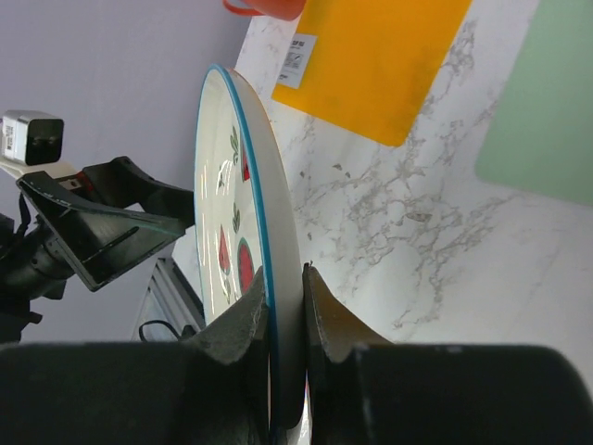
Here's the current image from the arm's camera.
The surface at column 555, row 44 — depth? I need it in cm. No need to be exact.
Relative to the camera, the surface at column 555, row 44 sits at a depth of 28 cm.
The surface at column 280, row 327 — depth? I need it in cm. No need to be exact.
Relative to the camera, the surface at column 280, row 327 sits at a depth of 10 cm.
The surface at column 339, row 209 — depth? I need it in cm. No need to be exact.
Relative to the camera, the surface at column 339, row 209 sits at a depth of 42 cm.
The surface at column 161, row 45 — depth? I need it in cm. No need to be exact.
Relative to the camera, the surface at column 161, row 45 sits at a depth of 63 cm.
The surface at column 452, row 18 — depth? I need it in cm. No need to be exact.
Relative to the camera, the surface at column 452, row 18 sits at a depth of 35 cm.
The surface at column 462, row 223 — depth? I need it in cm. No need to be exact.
Relative to the camera, the surface at column 462, row 223 sits at a depth of 31 cm.
